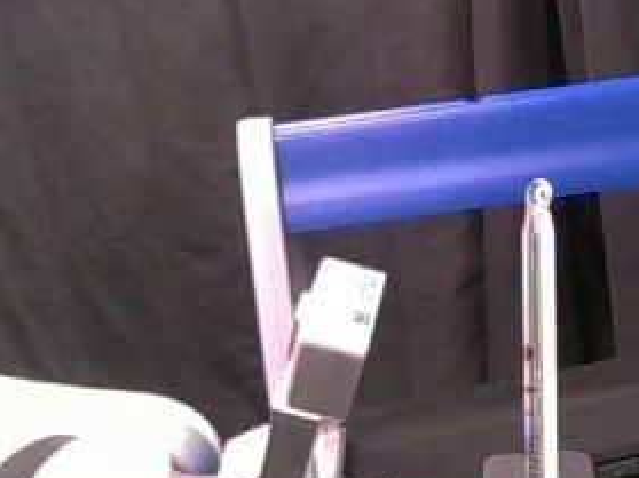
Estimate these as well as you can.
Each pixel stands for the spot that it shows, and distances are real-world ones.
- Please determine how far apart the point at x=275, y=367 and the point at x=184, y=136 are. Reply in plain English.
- About 0.83m apart.
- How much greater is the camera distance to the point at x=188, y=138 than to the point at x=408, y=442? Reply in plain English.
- 0.63m, approximately.
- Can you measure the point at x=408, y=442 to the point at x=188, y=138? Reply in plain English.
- Approximately 0.74m.
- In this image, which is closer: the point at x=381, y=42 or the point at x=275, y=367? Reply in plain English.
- The point at x=275, y=367 is closer to the camera.
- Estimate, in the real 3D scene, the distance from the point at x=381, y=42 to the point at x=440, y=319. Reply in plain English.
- Estimated: 0.38m.
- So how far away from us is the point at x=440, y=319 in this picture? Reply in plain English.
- About 1.22m from the camera.
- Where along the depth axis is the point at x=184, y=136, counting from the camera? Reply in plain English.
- Maybe 1.34m.
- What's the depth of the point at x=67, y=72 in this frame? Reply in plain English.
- The point at x=67, y=72 sits about 1.37m away.
